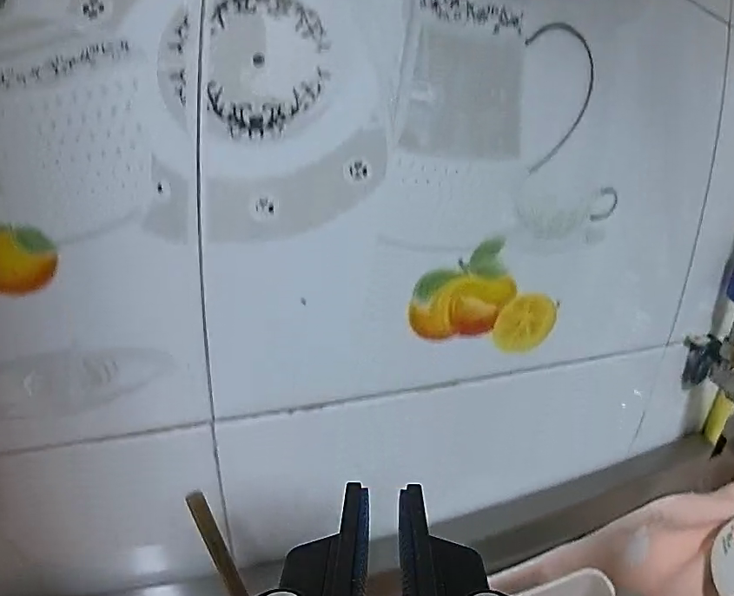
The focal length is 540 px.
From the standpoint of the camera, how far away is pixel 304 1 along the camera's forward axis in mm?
189

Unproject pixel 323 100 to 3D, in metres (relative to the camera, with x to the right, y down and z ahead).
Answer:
(-0.018, -0.081, 0.208)

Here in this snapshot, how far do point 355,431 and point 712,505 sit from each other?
0.399 metres

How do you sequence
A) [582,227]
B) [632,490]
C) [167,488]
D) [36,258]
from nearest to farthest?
[36,258] → [167,488] → [582,227] → [632,490]

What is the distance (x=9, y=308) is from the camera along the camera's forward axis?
0.185 meters

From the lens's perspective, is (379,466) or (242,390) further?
(379,466)

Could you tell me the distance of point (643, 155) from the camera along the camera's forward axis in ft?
0.927

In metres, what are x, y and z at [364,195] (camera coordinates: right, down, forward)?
(-0.001, -0.045, 0.230)

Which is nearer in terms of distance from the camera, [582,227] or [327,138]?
[327,138]

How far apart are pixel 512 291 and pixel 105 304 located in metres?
0.202

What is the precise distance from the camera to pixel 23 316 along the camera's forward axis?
18.9cm

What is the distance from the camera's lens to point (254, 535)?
0.278m

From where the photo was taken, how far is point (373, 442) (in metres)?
0.285

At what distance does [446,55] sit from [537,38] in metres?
0.052

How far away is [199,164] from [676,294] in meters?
0.327

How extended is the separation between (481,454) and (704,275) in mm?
222

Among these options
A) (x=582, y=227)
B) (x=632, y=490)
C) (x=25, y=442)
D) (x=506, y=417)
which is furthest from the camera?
(x=632, y=490)

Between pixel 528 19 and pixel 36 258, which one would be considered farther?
pixel 528 19

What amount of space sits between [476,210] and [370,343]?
0.083 m

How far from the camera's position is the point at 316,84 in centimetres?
20.4

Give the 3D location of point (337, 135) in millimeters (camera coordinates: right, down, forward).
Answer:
(-12, -68, 216)

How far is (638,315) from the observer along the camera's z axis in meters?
0.335

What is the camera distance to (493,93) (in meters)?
0.234
